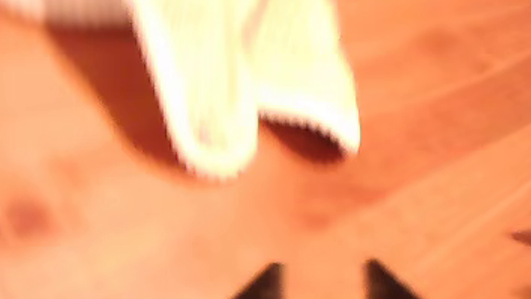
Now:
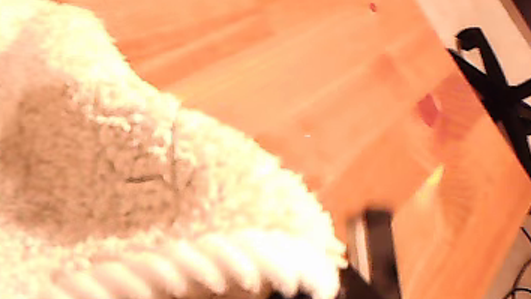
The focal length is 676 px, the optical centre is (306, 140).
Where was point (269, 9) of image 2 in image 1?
out of view
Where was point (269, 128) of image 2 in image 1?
[443, 24]
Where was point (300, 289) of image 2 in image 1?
moved
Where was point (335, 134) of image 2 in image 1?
[502, 40]
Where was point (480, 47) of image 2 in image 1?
out of view
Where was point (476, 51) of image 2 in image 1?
out of view
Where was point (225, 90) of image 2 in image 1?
out of view
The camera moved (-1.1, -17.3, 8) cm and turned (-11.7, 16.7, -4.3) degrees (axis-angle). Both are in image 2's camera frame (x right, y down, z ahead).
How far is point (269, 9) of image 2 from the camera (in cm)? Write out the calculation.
In image 1: out of view, so can't triangulate
Depth by eye ≈ 44.3 cm
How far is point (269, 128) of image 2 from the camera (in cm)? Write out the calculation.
In image 1: (443, 24)
Lens distortion: small
Without the rotation = (443, 24) rotated by (11.7, -16.7, 4.3) degrees = (260, -119)
Parallax in y = -119 − 128 = -247 px
Pixels from centre = -119 − 140 = -259 px
Depth = (focal length × move down − pixels from centre × move ahead) ÷ parallax = (676 × (-17.3) − (-259) × 8) ÷ (-247) = (-11694.8 − (-2072)) ÷ (-247) = -9622.8 ÷ (-247) = 39.0 cm
